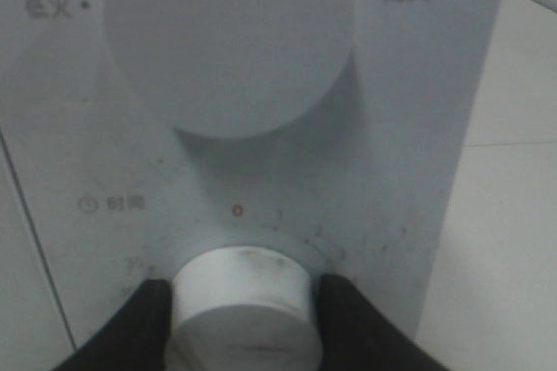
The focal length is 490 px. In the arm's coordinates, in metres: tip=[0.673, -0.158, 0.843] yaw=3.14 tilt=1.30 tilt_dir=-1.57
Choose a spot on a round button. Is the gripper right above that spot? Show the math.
Round button: at (227, 50)
Going straight down, the gripper lands at: (240, 313)
Error right in the picture ≈ -0.002 m
Error up in the picture ≈ -0.009 m (measured in the arm's xy plane; from this camera angle, the point appears above the landing spot)
Picture right, in the arm's axes = (cos(yaw), sin(yaw)) = (cos(3.14), sin(3.14)) = (-1.000, 0.002)
Picture up, in the arm's axes = (-sin(yaw), cos(yaw)) = (-0.002, -1.000)
Move = error right * picture right + error up * picture up = -0.002 * (-1.000, 0.002) + (-0.009) * (-0.002, -1.000) = (0.002, 0.009) m
Goal = tip + move = (0.673, -0.158) + (0.002, 0.009) = (0.675, -0.149) m
Length of the move = sqrt(0.002^2 + 0.009^2) = 0.009 m
Lined up (within 0.02 m)? 0.009 < 0.02, so yes
